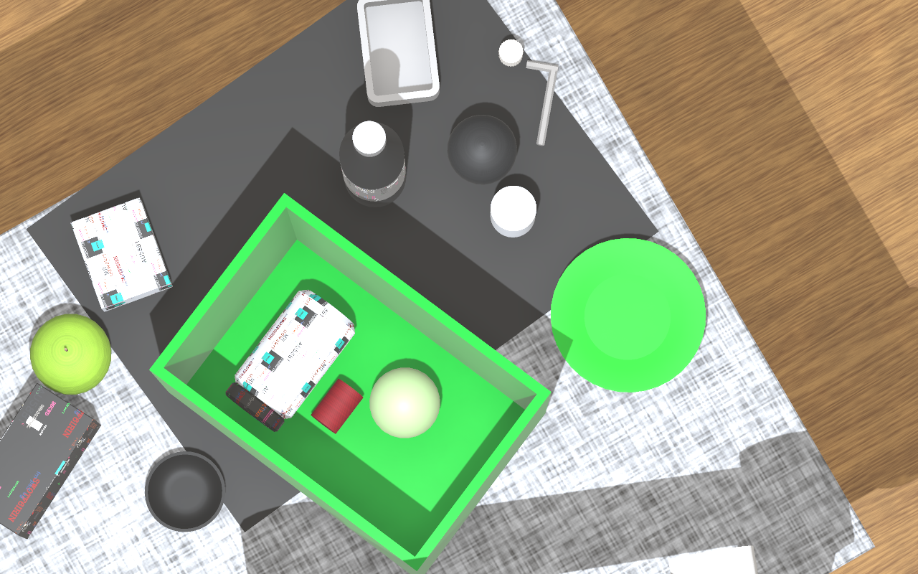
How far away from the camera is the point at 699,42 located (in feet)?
14.18

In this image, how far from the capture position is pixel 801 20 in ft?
14.20

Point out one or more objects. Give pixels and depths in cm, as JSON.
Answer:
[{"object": "box", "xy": [39, 456], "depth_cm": 334.9}, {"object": "bowl", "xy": [184, 491], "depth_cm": 340.8}]

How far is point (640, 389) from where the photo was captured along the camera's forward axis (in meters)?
3.41

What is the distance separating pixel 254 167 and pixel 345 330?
196 mm

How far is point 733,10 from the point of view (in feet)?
14.20

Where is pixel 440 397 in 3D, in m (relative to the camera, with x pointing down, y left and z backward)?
(0.105, 0.017, -3.421)

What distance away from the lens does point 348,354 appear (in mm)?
3426

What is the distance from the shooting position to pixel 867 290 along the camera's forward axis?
4287mm

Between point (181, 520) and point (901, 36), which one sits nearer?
point (181, 520)

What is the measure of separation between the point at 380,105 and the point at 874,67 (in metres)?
1.05

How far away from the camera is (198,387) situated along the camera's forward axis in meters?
3.42

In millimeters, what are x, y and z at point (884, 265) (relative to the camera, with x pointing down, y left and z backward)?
(-25, -510, -4290)

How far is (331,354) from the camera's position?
3.38 meters

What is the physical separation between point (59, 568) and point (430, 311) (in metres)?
0.47

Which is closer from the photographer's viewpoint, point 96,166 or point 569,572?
point 569,572

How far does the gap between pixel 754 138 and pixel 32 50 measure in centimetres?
87.6

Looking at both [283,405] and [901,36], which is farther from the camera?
[901,36]
